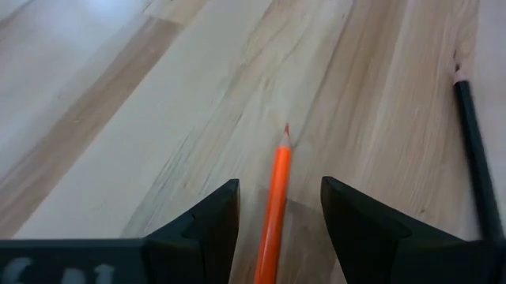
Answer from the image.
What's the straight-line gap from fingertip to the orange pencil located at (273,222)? 0.015 metres.
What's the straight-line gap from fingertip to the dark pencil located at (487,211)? 0.091 metres.
